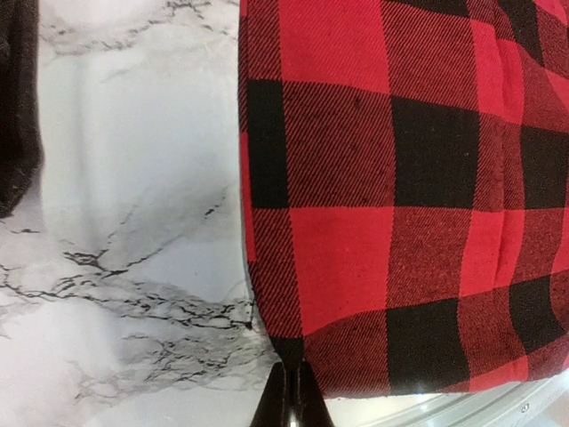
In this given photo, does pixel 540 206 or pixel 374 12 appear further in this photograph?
pixel 540 206

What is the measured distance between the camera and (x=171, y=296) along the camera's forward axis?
9.4 cm

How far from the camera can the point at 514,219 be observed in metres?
0.11

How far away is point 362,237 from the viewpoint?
100 millimetres

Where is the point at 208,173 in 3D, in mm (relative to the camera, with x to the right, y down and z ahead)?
(-25, -14, 89)

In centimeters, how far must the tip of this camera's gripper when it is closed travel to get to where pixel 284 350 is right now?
1.2

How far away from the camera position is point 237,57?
3.31 inches

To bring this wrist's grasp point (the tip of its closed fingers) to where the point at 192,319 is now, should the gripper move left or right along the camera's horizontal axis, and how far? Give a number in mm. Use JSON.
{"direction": "left", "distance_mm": 35}

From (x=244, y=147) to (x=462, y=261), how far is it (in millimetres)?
98

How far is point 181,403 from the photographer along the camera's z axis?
102 mm

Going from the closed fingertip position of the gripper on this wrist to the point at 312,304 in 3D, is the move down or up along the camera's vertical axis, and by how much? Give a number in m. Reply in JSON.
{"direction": "up", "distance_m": 0.024}

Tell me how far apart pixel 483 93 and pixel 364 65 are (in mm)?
54

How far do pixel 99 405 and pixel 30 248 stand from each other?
0.07 metres

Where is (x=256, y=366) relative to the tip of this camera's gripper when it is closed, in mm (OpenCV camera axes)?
(-14, 3, 13)

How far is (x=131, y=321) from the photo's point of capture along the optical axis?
0.09 meters

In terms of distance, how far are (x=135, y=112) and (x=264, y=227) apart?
0.181ft

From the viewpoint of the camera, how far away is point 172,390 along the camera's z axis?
0.330 feet

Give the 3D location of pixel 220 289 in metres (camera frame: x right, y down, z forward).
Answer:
(-0.023, 0.023, 0.097)

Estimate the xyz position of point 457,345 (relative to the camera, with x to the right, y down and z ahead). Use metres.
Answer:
(0.077, 0.058, 0.116)

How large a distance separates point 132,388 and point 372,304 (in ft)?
0.33

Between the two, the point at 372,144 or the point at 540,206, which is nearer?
the point at 372,144

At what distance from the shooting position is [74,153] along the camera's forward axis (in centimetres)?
7.8

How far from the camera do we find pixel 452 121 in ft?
0.32

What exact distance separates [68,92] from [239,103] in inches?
2.33
